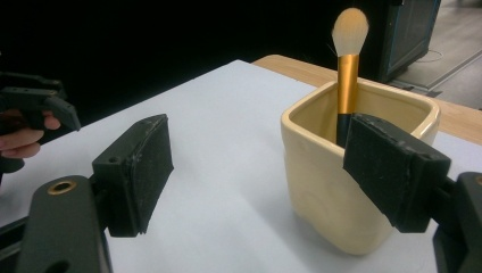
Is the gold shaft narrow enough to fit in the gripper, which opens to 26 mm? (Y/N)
Y

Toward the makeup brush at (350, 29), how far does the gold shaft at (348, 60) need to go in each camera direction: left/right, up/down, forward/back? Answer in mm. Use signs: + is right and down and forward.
(1, -24, -2)

